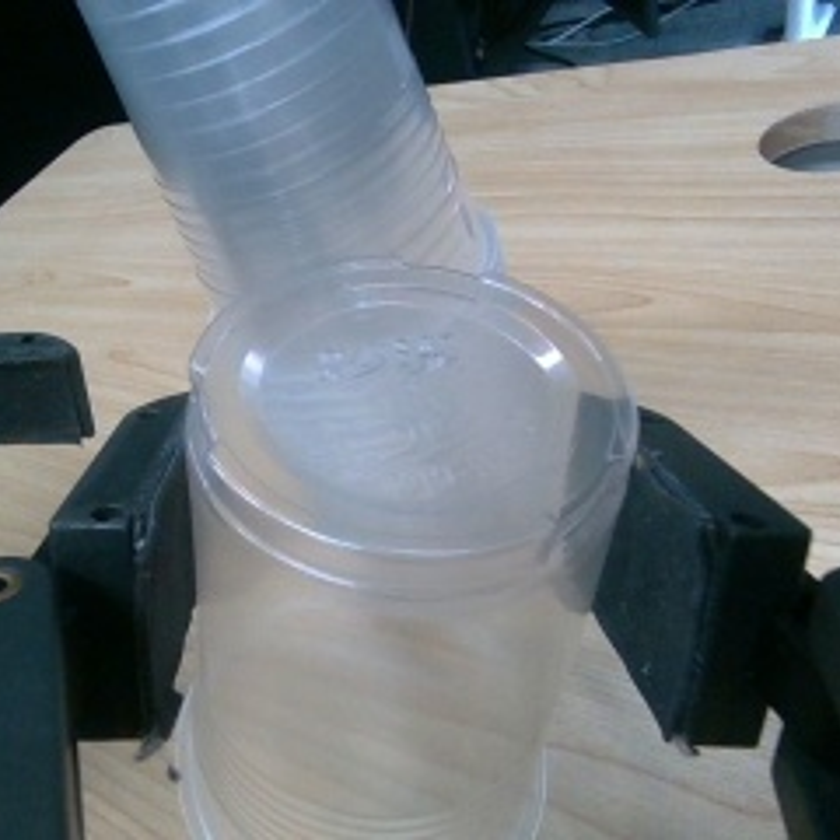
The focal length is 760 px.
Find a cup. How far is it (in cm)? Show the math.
Position in the image: (411, 418)
Opposite edges: (197, 547), (599, 561)
Apparent size = sqrt((599 - 197)**2 + (561 - 547)**2) = 402 px
True size ~ 4.5 cm
Distance from the camera = focal length * true size / apparent size = 760 * 4.5 / 402 = 8.5 cm
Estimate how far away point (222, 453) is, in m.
0.08
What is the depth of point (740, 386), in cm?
23.0
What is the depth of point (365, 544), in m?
0.07
